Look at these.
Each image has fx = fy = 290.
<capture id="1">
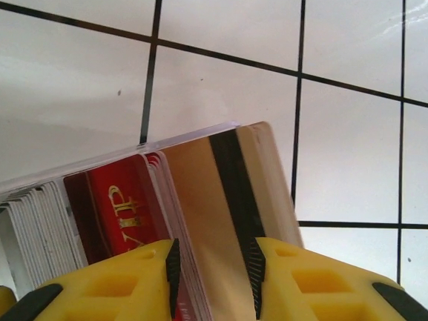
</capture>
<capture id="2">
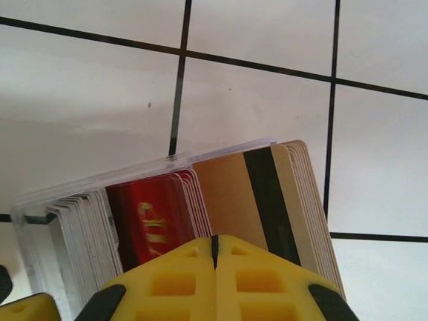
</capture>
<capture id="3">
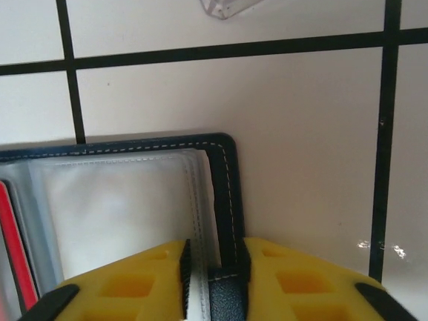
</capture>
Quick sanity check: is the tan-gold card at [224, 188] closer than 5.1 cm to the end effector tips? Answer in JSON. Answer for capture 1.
{"value": true}
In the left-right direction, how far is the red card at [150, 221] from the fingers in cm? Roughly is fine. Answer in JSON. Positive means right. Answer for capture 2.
{"right_cm": -2}
